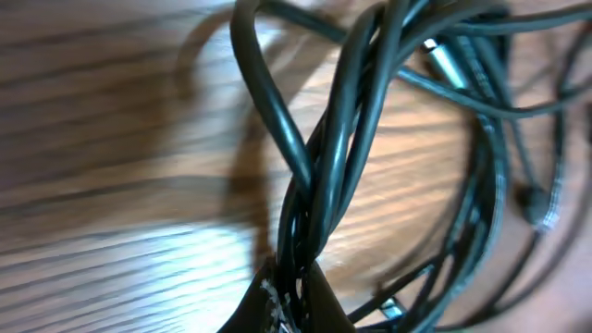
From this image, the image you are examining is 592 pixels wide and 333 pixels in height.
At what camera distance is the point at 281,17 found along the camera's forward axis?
0.09 metres

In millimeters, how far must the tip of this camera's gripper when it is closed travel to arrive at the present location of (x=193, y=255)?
36

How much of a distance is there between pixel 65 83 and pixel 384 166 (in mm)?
108

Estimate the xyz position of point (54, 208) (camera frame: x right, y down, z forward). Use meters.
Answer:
(-0.066, 0.011, 0.081)

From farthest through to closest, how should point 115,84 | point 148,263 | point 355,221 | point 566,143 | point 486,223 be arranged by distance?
point 566,143, point 486,223, point 355,221, point 148,263, point 115,84

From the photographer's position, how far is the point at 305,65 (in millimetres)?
95

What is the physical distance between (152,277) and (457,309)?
19.2 cm

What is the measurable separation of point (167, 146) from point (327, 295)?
6.0cm

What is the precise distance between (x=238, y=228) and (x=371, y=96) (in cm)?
6.5

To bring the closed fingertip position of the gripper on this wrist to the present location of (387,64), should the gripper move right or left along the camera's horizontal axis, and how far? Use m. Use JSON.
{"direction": "right", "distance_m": 0.022}

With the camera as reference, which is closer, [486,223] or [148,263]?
[148,263]

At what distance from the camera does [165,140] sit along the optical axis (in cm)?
8.6

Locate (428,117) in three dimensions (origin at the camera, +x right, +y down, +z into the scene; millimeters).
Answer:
(55, -21, 125)

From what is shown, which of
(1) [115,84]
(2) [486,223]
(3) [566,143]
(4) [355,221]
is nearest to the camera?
(1) [115,84]

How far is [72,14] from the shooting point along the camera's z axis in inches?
2.68

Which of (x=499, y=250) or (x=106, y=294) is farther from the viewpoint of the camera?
(x=499, y=250)

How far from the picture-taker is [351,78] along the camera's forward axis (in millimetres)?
68

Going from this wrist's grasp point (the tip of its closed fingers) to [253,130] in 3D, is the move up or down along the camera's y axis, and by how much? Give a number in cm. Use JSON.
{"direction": "up", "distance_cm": 4.5}

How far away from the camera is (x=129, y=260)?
9.4 centimetres

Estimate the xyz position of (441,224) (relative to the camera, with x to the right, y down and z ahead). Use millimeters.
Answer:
(76, 30, 157)

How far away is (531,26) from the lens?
115mm

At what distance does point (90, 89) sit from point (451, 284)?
0.577ft

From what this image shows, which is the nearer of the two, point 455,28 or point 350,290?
point 455,28

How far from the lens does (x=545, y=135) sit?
167 mm

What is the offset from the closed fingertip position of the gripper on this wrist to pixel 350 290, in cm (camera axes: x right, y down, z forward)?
(2.7, 2.6, 5.0)

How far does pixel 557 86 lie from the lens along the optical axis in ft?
0.51
